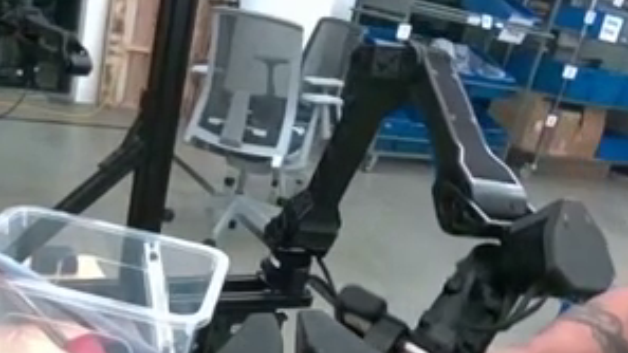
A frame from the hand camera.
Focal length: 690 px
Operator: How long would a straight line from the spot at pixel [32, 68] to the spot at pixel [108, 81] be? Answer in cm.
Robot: 303.6 cm
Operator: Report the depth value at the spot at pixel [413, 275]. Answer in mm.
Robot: 3585 mm
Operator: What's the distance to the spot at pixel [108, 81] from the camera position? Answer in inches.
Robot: 193.9 in
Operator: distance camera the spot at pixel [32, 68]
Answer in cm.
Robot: 198.5 cm
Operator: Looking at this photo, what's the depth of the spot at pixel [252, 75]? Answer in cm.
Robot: 326.1 cm
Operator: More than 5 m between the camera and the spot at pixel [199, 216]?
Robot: No
